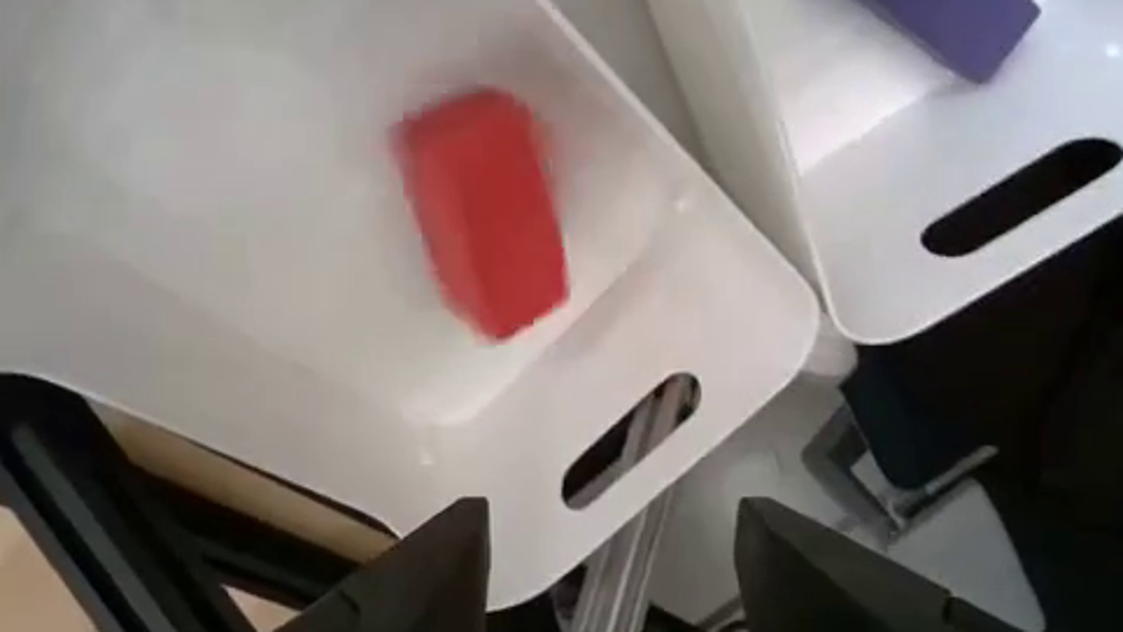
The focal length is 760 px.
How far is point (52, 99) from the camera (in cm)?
18.6
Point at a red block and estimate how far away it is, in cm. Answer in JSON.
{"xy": [478, 211], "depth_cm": 20.1}
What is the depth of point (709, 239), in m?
0.23
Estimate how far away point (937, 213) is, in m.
0.22
